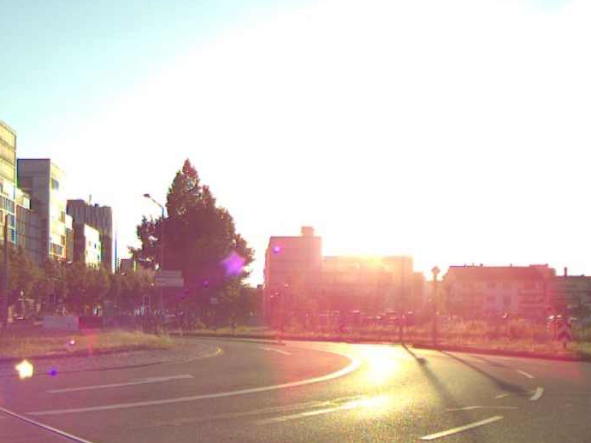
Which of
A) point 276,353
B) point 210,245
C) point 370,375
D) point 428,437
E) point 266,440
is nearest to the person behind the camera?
point 266,440

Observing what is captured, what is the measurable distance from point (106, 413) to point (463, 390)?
6.63 m

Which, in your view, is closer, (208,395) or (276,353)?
(208,395)

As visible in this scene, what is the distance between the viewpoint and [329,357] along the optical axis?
20.2 meters

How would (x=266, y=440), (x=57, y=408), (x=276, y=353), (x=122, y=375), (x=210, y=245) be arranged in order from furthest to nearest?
(x=210, y=245) → (x=276, y=353) → (x=122, y=375) → (x=57, y=408) → (x=266, y=440)

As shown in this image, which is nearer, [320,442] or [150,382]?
[320,442]

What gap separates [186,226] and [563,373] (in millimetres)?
57332

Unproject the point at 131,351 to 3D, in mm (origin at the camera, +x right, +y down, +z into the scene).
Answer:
(-3770, 2857, 18903)

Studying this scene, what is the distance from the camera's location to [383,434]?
896 cm

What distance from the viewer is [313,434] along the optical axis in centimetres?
862

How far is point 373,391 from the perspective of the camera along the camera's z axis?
42.3 feet

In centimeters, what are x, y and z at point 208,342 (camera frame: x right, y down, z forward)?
(-265, 349, 2523)

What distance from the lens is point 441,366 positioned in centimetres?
1891

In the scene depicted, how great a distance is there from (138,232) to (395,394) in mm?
66997

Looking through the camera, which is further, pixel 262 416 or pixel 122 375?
pixel 122 375

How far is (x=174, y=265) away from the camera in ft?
217

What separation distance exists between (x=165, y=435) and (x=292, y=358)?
1142cm

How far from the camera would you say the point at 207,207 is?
74852 millimetres

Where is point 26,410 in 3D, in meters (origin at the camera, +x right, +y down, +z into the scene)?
(-3.08, 2.07, 9.21)

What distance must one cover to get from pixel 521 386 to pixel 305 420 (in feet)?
21.3

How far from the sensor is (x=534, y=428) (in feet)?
32.4

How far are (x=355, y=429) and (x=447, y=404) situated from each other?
3.05m

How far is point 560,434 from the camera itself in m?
9.50
